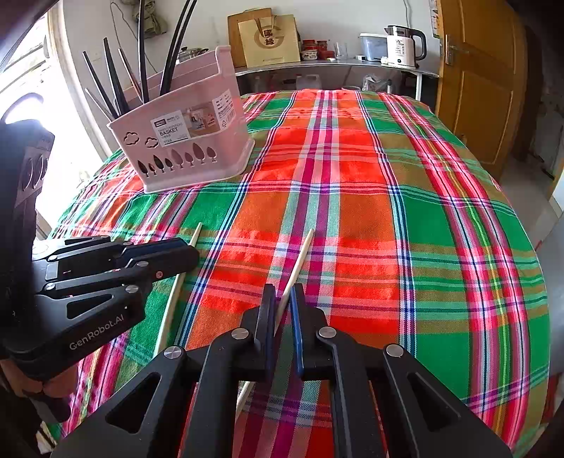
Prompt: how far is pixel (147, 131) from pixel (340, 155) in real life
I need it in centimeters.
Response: 20.9cm

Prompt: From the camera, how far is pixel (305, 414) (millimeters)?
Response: 82mm

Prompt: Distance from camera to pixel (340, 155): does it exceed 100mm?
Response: yes

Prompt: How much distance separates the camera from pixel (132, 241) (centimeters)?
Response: 18.8cm

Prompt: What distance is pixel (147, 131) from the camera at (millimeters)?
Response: 178mm

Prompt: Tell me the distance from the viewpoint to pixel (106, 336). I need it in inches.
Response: 2.5in

